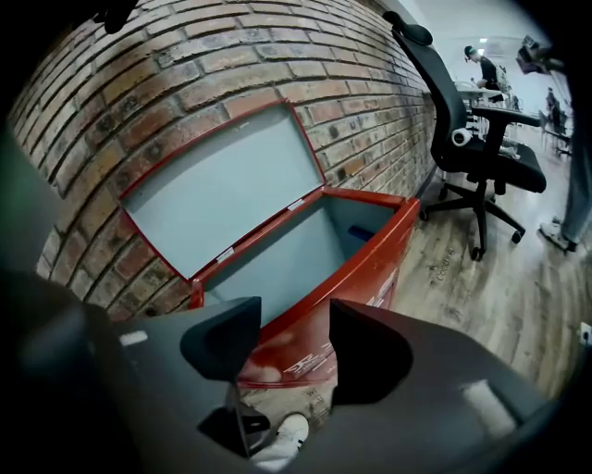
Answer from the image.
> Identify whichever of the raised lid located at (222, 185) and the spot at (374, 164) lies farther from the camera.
The spot at (374, 164) is farther.
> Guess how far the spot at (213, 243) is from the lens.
The depth is 23.2 centimeters.
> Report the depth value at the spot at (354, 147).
I'd say 37.4 centimeters.
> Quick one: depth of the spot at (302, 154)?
That's 28.2 centimeters.
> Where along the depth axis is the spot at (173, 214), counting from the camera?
Roughly 19.8 centimeters.
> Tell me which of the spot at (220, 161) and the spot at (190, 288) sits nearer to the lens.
It's the spot at (220, 161).
